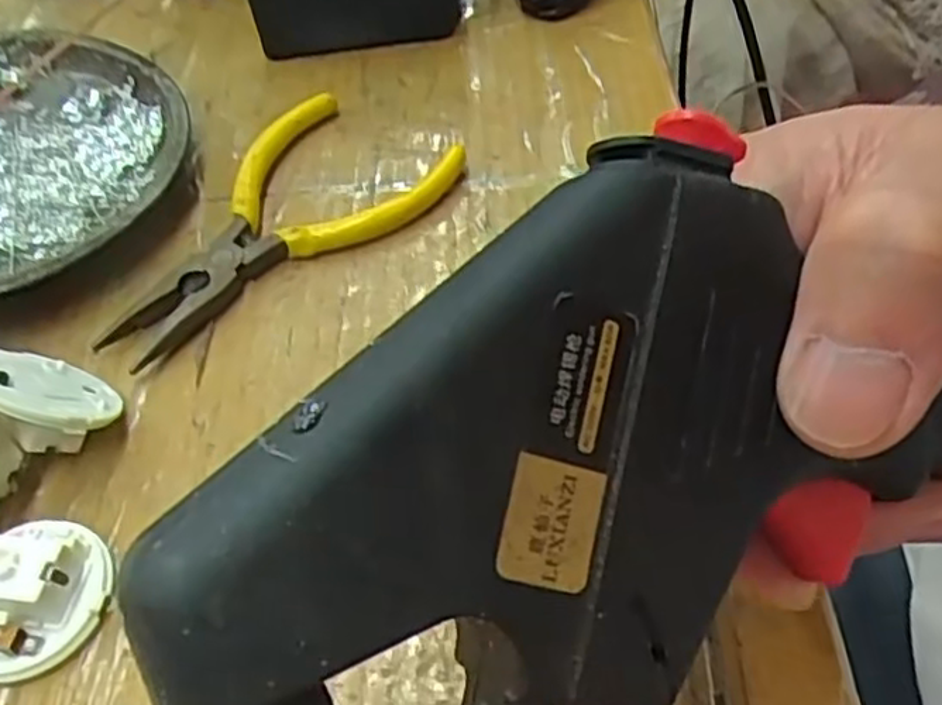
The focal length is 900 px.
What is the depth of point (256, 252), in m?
0.274
